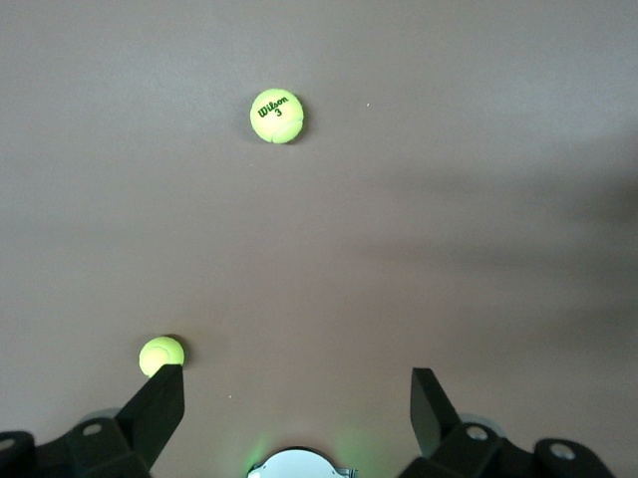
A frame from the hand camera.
**distance camera pixel x=68, y=76
Give it in mm. Digits only.**
536

**distance camera pixel x=56, y=103
Give it in mm. Digits only.**
547

**distance camera pixel x=268, y=204
Give it in mm. Digits only.**
576

**distance camera pixel x=228, y=464
Give it in mm. Digits only.**
719

**distance camera pixel x=603, y=123
Give it in mm. Digits only.**
526

**distance camera pixel x=502, y=266
Give it in mm. Digits only.**
589

**Distance, pixel x=603, y=123 to pixel x=56, y=103? Give it in mm. Digits only.**
767

**How far from pixel x=228, y=464 is pixel x=464, y=80? Give it in mm. Digits only.**
761

